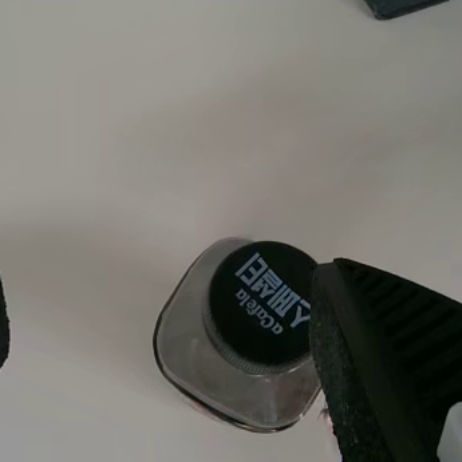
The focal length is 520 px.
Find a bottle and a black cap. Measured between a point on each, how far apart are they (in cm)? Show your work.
Bottle: pixel (231, 344), depth ≈ 15.3 cm
Black cap: pixel (257, 304), depth ≈ 15.7 cm
Offset in the image plane ≈ 1.4 cm
Depth offset = 15.7 − 15.3 = 0.4 cm
Straight-line distance = √(offset in the image plane² + depth offset²) = √(1.4² + 0.4²) = 1.5 cm
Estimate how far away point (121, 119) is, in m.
0.365
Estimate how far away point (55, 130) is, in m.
0.361
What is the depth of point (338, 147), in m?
0.362
